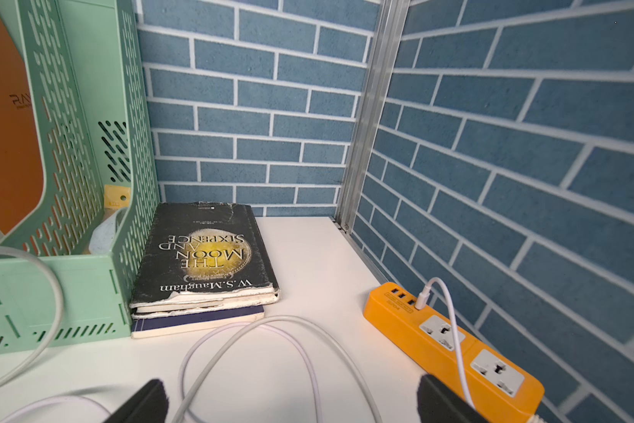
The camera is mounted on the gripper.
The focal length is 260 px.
How far off is the green file organizer at <12, 304> from whoever took this picture in inches? Tell me briefly.
The green file organizer at <12, 304> sits about 8.3 inches away.
You're trying to reach the green file organizer at <12, 304>. Move left or right? Tell me briefly.
From what I can see, left.
